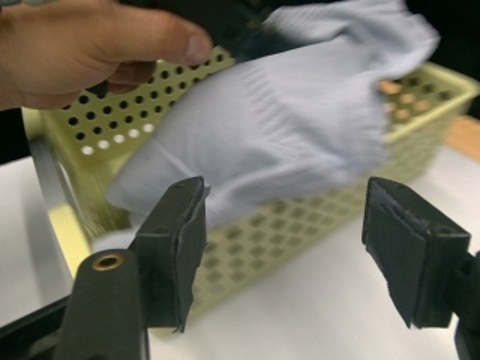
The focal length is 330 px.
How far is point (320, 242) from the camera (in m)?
0.245
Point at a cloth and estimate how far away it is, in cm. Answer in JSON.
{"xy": [275, 129], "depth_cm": 15.3}
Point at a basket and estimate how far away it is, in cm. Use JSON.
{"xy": [86, 135], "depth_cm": 29.8}
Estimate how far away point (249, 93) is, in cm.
16.0
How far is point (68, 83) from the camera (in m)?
0.166
